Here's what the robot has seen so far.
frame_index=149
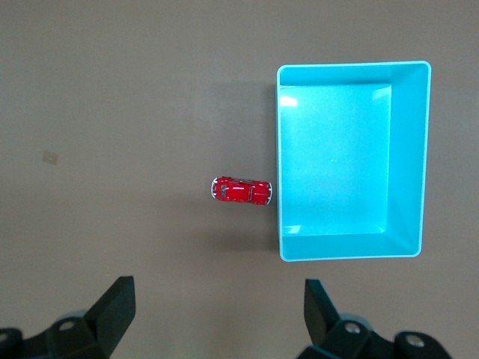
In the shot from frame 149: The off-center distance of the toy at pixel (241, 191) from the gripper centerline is 0.014m to the right.
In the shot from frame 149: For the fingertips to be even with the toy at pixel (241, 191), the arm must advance 0.370m.
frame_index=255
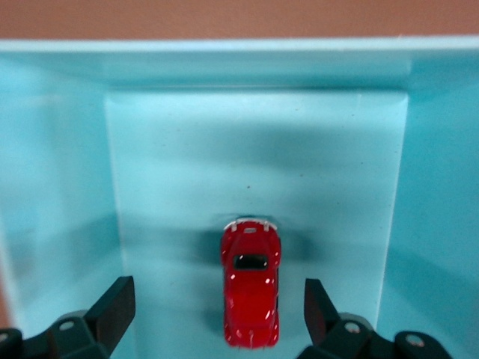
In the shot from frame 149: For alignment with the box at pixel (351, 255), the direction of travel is right.
